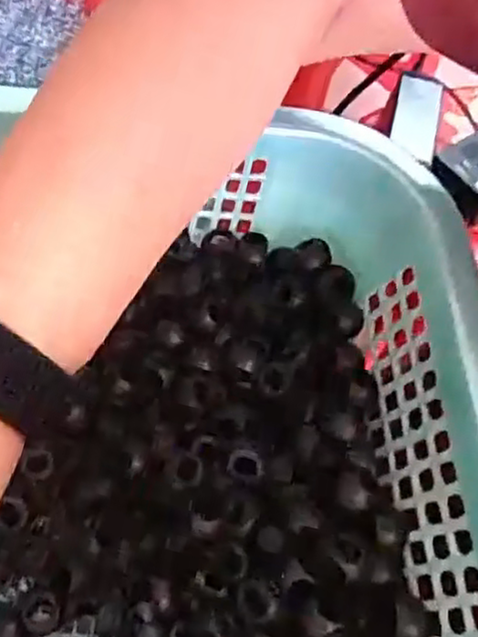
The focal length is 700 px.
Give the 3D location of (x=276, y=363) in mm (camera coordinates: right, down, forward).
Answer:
(14, 17, 309)

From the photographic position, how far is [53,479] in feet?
0.912

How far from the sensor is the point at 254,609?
26.5 cm

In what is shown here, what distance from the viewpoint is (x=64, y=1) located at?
405mm

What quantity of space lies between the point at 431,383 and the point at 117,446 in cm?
12.1

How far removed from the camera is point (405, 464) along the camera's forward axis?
0.282 meters

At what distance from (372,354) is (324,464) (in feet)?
0.170

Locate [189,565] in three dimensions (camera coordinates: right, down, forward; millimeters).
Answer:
(-20, 88, 272)

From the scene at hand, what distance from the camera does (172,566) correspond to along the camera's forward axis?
0.892 ft

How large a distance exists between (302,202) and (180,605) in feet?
0.545

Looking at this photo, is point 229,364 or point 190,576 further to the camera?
point 229,364

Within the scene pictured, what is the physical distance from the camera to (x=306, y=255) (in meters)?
0.324

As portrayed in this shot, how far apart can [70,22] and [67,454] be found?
0.853 ft

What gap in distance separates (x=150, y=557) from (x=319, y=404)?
0.290ft

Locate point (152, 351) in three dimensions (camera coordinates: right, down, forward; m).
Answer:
(-0.038, 0.013, 0.306)

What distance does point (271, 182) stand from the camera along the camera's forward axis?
1.012ft

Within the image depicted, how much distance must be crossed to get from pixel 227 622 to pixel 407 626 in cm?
5.9

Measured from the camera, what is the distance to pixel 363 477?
280mm

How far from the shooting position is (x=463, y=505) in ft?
0.833
